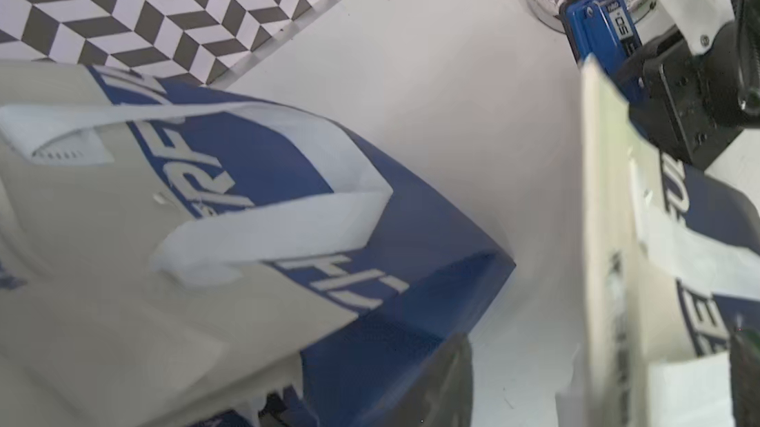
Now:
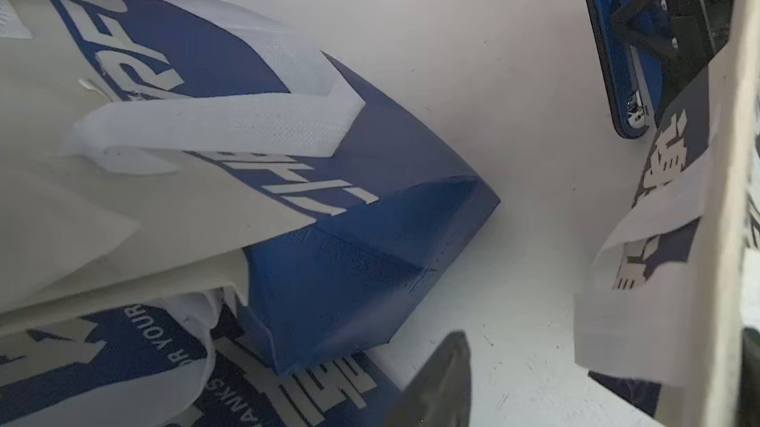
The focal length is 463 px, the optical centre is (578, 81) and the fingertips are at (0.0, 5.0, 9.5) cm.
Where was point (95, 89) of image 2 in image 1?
[166, 202]
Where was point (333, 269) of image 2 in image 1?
[369, 349]
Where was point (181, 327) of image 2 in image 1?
[235, 411]
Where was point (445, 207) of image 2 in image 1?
[467, 280]
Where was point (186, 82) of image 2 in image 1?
[237, 182]
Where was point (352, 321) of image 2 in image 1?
[385, 395]
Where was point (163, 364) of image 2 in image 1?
out of view
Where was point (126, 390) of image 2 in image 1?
out of view
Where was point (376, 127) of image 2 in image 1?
[403, 208]
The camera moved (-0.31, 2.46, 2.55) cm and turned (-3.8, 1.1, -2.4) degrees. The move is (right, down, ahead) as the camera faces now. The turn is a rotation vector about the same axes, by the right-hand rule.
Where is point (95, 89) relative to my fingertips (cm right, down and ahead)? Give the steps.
Same point in image 1: (166, 202)
Lens distortion: small, but non-square pixels can throw off triangulation
Estimated depth ≈ 16.6 cm
Right of the camera ≈ -17.5 cm
Down from the camera ≈ 0.2 cm
Offset = (right, down, depth) - fingertips = (-17.5, 0.2, 16.6) - (0.0, 5.0, 9.5) = (-17.5, -4.8, 7.1) cm
Between the fingers? no
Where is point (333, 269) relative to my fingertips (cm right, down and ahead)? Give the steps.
Same point in image 1: (369, 349)
Lens distortion: small, but non-square pixels can throw off triangulation
Estimated depth ≈ 18.7 cm
Right of the camera ≈ -10.0 cm
Down from the camera ≈ 7.2 cm
Offset = (right, down, depth) - fingertips = (-10.0, 7.2, 18.7) - (0.0, 5.0, 9.5) = (-10.0, 2.2, 9.2) cm
Between the fingers? no
